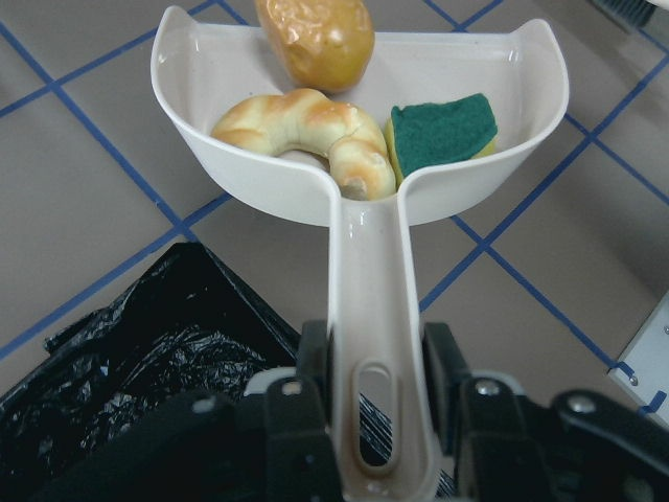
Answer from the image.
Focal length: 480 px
Quick one: depth of the surface at (282, 83) in cm?
=> 26.3cm.
Please report the distance between the lens and the surface at (21, 293). Give it in cm.
=> 49.1cm.
Which is the more faraway one, the surface at (250, 476) or the surface at (169, 339)?
=> The surface at (169, 339).
